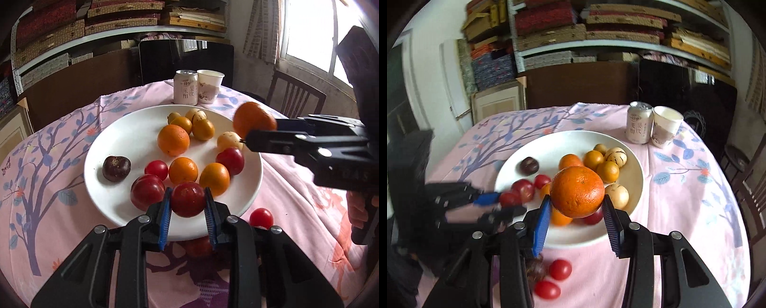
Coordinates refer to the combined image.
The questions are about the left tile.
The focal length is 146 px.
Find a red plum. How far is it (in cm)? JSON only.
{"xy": [188, 199], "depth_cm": 10.5}
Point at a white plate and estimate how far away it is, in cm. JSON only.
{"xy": [132, 132], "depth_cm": 25.5}
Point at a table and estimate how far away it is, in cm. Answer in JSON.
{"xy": [296, 201], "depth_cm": 17.3}
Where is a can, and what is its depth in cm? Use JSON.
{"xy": [185, 87], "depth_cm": 32.5}
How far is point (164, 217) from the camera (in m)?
0.082
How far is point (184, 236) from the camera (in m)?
0.113
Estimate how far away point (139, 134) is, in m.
0.257
